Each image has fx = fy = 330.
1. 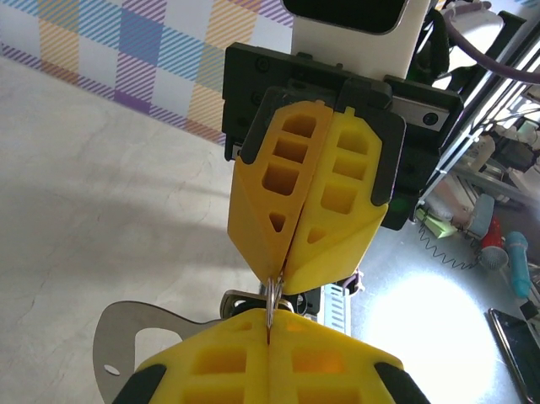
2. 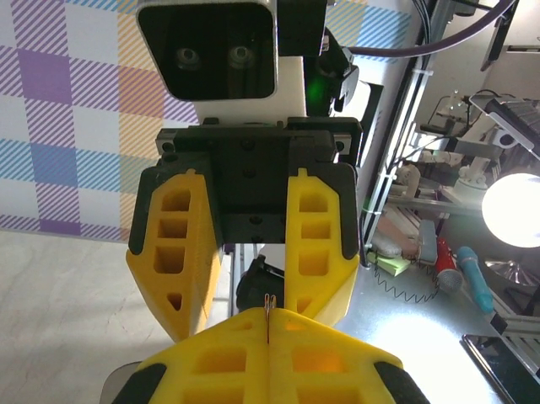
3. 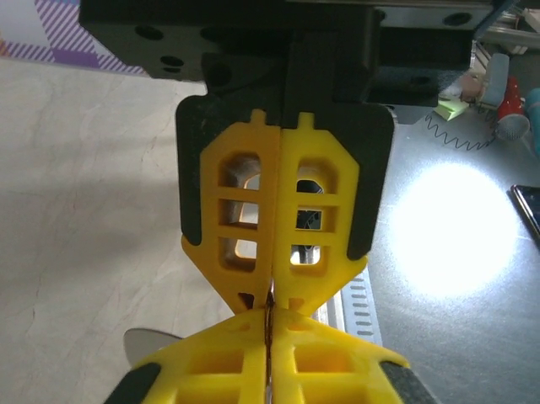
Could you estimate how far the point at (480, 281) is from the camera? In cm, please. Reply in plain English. About 43.8 centimeters from the camera.
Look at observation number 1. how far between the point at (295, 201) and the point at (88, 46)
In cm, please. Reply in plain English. Estimated: 80.8 centimeters.
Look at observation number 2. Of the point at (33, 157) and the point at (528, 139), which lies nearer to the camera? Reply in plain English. Looks like the point at (528, 139).
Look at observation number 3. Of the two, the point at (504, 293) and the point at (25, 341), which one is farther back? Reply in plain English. The point at (504, 293), I'd say.
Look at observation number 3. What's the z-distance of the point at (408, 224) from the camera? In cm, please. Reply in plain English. That's 48.2 centimeters.
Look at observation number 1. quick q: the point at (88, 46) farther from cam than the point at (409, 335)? yes
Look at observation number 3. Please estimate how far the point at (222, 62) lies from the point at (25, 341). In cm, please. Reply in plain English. I'd say 37.3 centimeters.
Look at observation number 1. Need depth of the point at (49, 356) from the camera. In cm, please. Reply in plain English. I'd say 31.7 centimeters.
